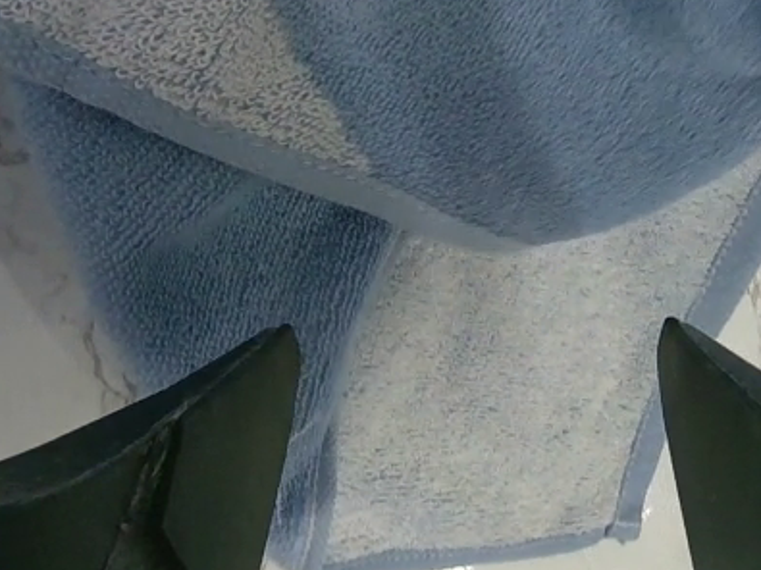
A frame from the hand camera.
- How far are you from the towel at <345, 47>? Measure from the fingertips. (in millimetres) No need to be exact. Just the number.
= 61
